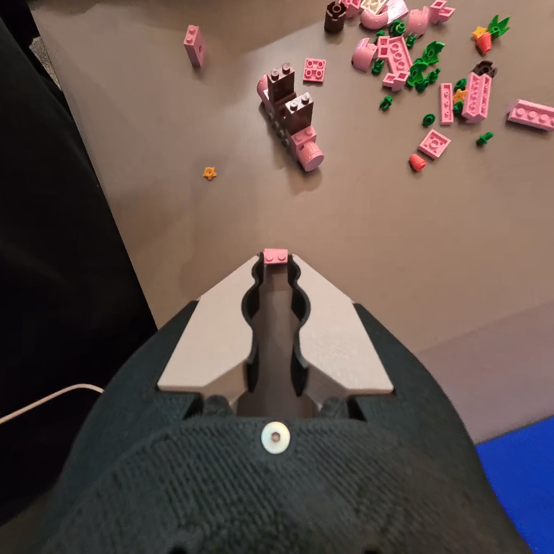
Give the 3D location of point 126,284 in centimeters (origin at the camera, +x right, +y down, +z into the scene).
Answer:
(-11.1, 0.5, 17.1)

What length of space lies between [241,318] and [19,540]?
1.051 feet

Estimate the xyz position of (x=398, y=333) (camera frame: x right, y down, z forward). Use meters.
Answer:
(0.085, 0.040, 0.162)

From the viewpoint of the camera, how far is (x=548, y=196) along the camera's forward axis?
0.546 feet

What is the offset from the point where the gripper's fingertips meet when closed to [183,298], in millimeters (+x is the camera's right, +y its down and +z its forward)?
(-70, 31, 20)

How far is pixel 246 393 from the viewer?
0.532ft

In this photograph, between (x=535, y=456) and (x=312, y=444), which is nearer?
(x=312, y=444)

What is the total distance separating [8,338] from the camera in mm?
112

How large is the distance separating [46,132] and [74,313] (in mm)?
121

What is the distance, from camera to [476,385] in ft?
0.511

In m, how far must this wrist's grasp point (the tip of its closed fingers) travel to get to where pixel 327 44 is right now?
0.181

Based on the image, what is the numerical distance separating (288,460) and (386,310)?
0.140m

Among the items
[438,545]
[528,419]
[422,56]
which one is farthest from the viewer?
[422,56]

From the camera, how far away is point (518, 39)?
17.9 centimetres

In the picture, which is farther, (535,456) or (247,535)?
(535,456)

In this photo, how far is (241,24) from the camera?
0.633 feet

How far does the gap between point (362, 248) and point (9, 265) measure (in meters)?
0.204

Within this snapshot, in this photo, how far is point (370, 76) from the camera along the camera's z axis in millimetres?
183

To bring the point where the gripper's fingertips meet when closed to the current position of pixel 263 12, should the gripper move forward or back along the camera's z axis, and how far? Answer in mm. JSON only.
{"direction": "forward", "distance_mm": 40}

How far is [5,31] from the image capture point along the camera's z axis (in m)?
0.149

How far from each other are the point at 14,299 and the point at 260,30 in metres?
0.256

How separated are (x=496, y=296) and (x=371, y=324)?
14.1cm

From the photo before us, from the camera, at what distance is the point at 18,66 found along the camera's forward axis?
14.7 cm

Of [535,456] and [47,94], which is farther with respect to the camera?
[47,94]

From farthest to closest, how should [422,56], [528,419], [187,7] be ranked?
1. [187,7]
2. [422,56]
3. [528,419]

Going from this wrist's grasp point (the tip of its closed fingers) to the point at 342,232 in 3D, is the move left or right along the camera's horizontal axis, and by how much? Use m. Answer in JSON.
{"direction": "right", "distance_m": 0.049}

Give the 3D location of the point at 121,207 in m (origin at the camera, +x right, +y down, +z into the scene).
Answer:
(-0.122, -0.054, 0.182)
